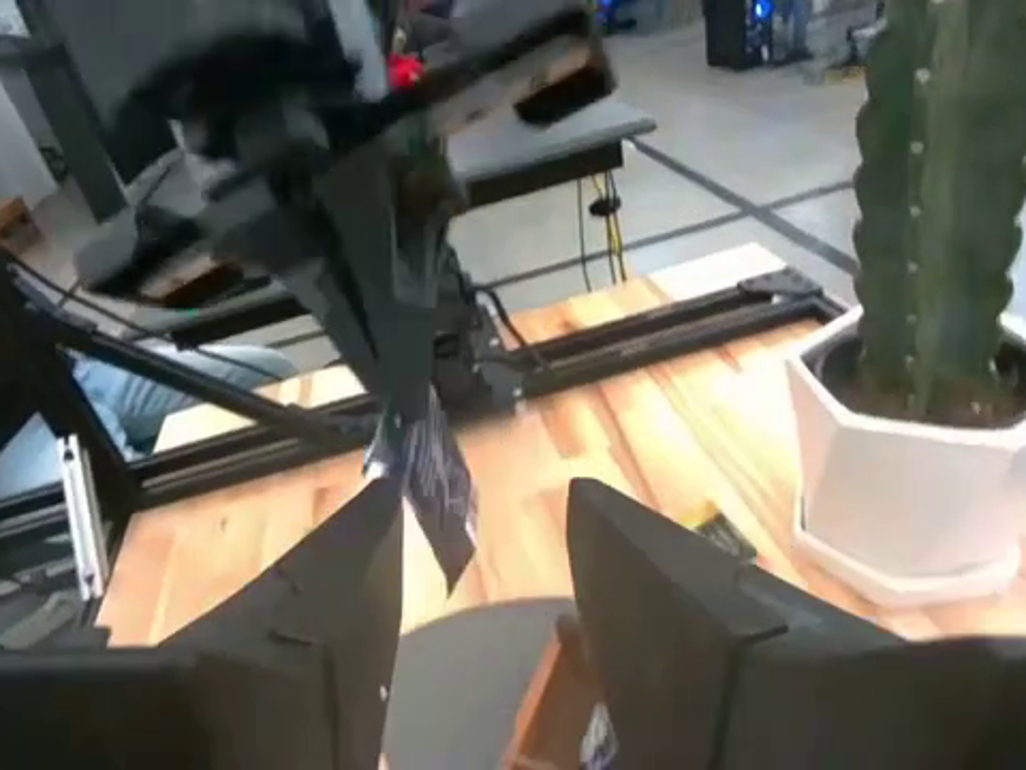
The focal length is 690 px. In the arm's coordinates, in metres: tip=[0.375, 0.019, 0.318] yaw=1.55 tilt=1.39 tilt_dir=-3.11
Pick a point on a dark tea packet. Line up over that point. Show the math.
Dark tea packet: at (437, 490)
Going straight down, the gripper lands: below the picture
Offset right in the picture ≈ -0.024 m
Offset up in the picture ≈ 0.084 m
Picture right, in the arm's axes = (cos(yaw), sin(yaw)) = (cos(1.55), sin(1.55)) = (0.021, 1.000)
Picture up, in the arm's axes = (-sin(yaw), cos(yaw)) = (-1.000, 0.021)
Move = offset right · picture right + offset up · picture up = -0.024 · (0.021, 1.000) + 0.084 · (-1.000, 0.021) = (-0.085, -0.022) m
Target = tip + move = (0.375, 0.019) + (-0.085, -0.022) = (0.290, -0.003) m
Distance to move = √((-0.085)² + (-0.022)²) = 0.088 m
Lined up before moving (within 0.02 m)? 0.088 ≥ 0.02, so no
